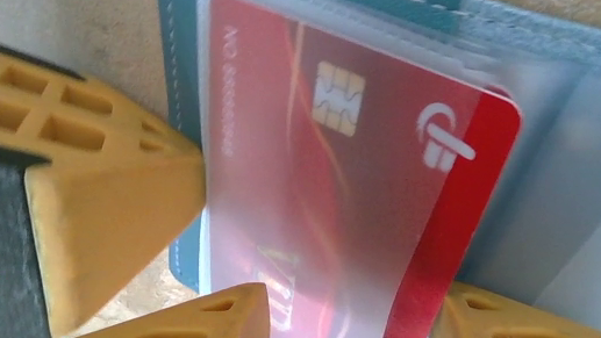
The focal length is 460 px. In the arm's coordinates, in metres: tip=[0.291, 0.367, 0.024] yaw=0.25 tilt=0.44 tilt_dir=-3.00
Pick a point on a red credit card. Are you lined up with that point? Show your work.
Red credit card: at (327, 199)
Going straight down, the gripper lands at: (350, 302)
Error right in the image ≈ -0.003 m
Error up in the image ≈ 0.025 m
Image right, in the arm's axes = (cos(yaw), sin(yaw)) = (cos(0.25), sin(0.25)) = (0.969, 0.247)
Image up, in the arm's axes = (-sin(yaw), cos(yaw)) = (-0.247, 0.969)
Move = error right · image right + error up · image up = -0.003 · (0.969, 0.247) + 0.025 · (-0.247, 0.969) = (-0.009, 0.023) m
Goal = tip + move = (0.291, 0.367) + (-0.009, 0.023) = (0.282, 0.390) m
Distance to move = √((-0.009)² + 0.023²) = 0.025 m
Lined up (within 0.02 m)? 0.025 ≥ 0.02, so no
